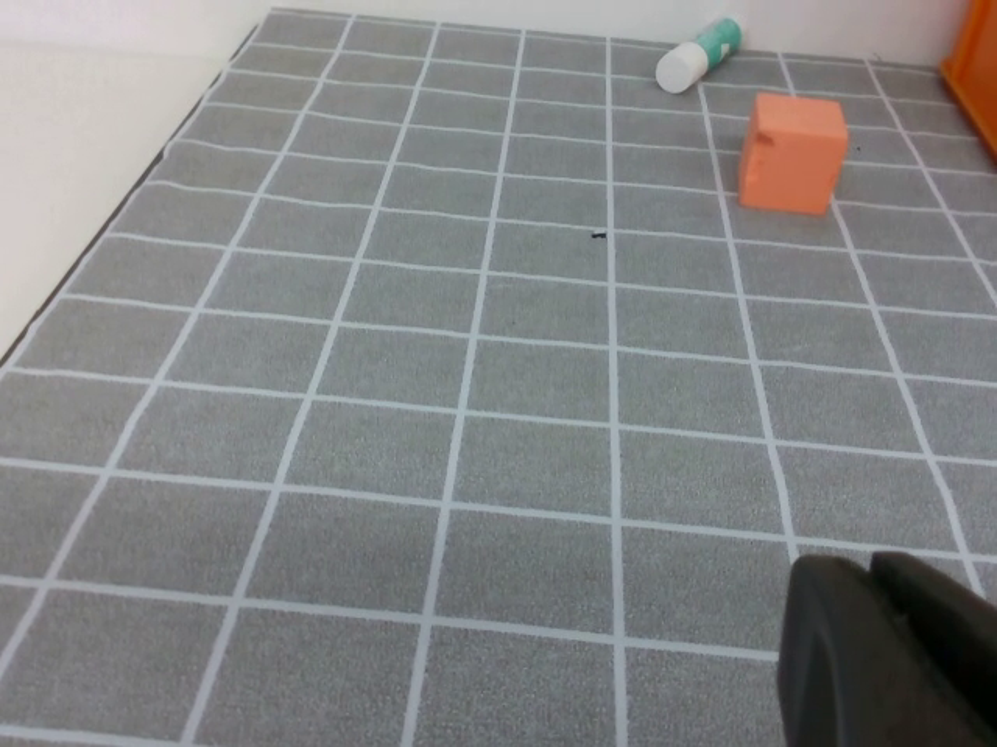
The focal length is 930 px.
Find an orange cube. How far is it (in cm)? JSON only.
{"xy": [795, 151], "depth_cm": 39.7}
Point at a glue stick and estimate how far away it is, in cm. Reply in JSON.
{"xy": [694, 58], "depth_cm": 50.0}
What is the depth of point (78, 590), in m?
0.248
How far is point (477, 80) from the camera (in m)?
0.510
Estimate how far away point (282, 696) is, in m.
0.228
